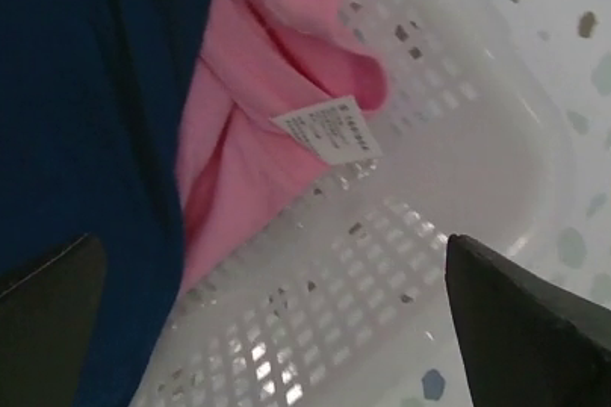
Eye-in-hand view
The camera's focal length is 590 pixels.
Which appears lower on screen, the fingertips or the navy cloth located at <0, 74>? the fingertips
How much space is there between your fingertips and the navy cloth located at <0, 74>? about 14.8cm
